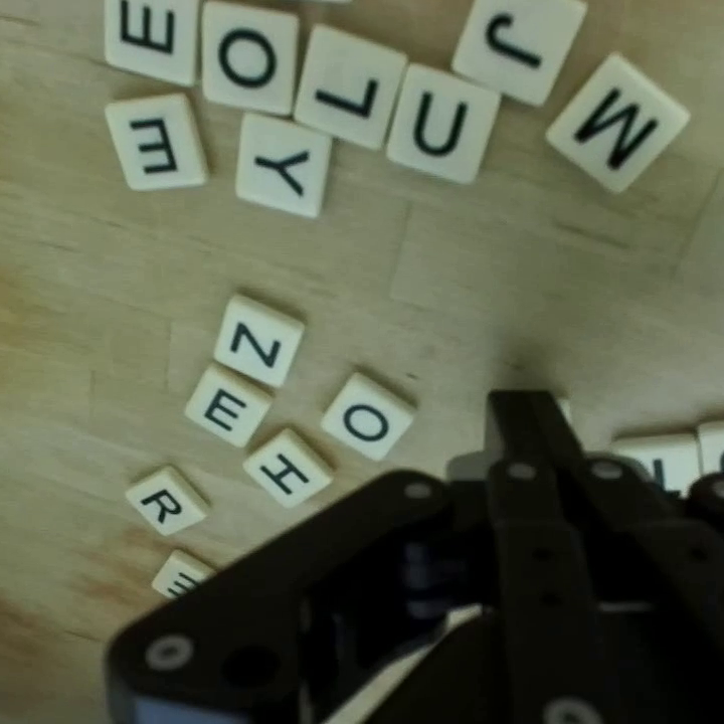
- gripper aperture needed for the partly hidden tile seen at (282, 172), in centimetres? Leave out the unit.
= 1.9
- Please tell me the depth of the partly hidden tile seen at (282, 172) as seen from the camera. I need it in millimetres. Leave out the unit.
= 153
